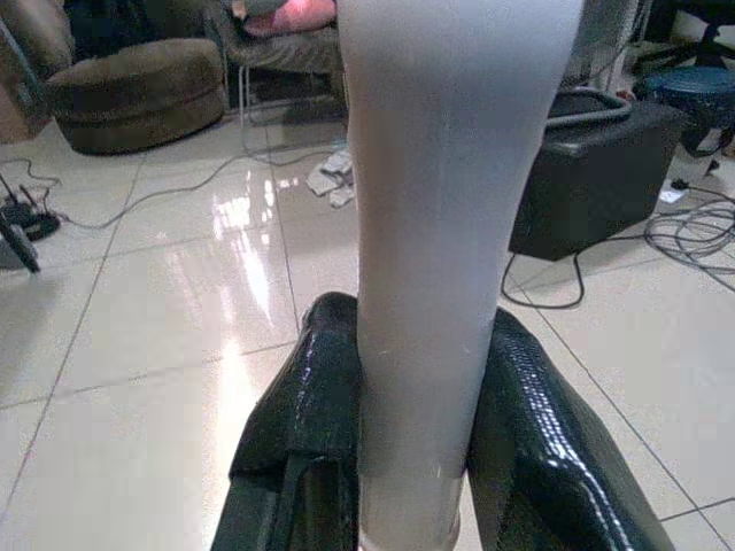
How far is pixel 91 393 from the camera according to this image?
928 mm

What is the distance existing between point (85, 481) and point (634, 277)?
1.16 m

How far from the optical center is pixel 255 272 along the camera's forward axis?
118.8cm

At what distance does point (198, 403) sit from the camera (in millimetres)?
887

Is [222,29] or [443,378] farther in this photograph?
[222,29]

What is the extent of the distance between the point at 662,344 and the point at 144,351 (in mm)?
1058

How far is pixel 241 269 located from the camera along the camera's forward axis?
3.958ft

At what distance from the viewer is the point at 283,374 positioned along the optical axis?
0.221 ft

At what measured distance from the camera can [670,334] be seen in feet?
3.03

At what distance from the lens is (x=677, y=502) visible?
2.289 ft

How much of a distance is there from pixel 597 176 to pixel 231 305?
87.8 cm

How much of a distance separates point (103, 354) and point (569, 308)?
1.00m

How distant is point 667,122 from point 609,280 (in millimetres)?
387

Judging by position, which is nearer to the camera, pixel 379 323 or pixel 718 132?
pixel 379 323

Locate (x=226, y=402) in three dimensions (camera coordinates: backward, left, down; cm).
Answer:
(-88.5, 27.6, 23.8)

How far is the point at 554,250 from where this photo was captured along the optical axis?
3.667 ft

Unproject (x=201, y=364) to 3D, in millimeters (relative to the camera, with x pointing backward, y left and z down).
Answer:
(-961, 352, 181)

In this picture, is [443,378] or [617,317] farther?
[617,317]

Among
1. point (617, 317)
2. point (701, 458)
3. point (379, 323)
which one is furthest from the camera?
point (617, 317)

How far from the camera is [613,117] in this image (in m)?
1.05

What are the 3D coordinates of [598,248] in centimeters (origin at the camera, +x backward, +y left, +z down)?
(-115.5, -55.8, -6.9)

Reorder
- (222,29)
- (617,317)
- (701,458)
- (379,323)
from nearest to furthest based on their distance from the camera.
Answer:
(379,323) → (701,458) → (617,317) → (222,29)

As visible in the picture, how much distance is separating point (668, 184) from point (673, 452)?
2.729ft
